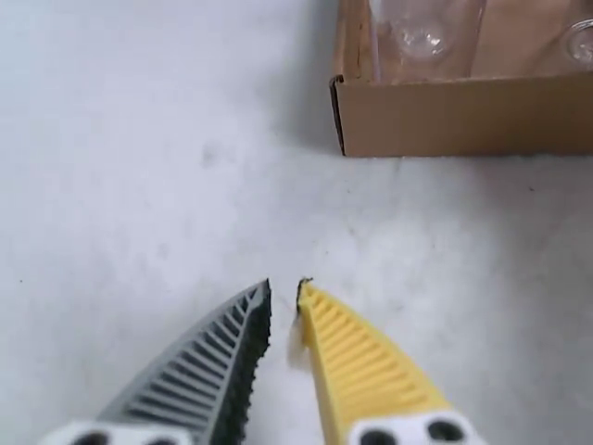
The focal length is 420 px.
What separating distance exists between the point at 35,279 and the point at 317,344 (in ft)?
0.533

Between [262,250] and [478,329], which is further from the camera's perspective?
[262,250]

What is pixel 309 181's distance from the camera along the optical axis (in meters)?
0.206

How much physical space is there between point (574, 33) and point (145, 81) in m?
0.249

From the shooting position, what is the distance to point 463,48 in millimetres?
228

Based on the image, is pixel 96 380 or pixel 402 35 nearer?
pixel 96 380

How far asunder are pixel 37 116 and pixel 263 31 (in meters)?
0.154

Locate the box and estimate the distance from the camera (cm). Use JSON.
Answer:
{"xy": [463, 116], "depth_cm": 17.0}

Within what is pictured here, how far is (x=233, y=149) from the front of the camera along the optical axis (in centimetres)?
22.5

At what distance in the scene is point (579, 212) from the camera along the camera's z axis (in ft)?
0.571

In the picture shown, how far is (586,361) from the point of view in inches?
5.76

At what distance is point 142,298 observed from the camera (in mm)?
189

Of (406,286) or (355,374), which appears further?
(406,286)

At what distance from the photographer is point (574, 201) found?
177 mm

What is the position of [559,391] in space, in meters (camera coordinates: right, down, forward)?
(0.090, 0.057, 0.143)

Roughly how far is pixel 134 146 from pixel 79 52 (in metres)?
0.114

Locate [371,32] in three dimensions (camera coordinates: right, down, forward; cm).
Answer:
(4.1, -10.5, 23.1)

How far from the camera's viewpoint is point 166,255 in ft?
0.650
